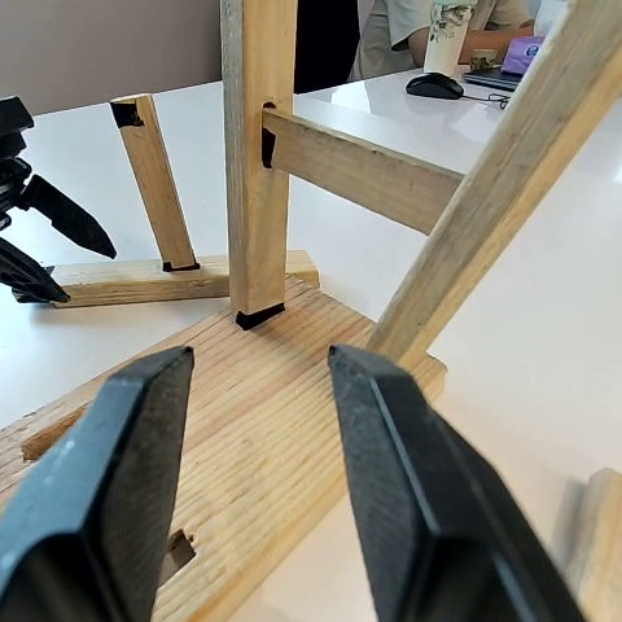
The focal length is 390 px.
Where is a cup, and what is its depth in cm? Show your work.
Position in the image: (447, 39)
Opposite edges: (430, 33), (464, 38)
Size in the image = √((464 − 430)² + (38 − 33)²) = 34 px
Actual size ≈ 7.0 cm
Depth = focal length × actual size ÷ size in the image = 390 × 7.0 ÷ 34 = 80.3 cm
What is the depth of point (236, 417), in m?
0.199
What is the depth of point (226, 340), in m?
0.241
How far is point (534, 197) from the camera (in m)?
0.124
